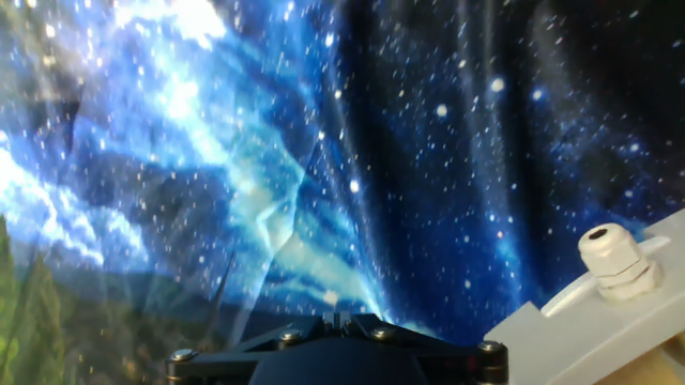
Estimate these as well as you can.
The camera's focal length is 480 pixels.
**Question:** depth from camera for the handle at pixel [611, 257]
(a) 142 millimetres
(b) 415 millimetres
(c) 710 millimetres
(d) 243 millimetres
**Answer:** (d) 243 millimetres

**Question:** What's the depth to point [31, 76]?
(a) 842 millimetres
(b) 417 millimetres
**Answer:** (b) 417 millimetres

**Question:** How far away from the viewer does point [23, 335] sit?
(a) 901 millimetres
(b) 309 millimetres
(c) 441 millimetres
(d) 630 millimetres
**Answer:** (c) 441 millimetres

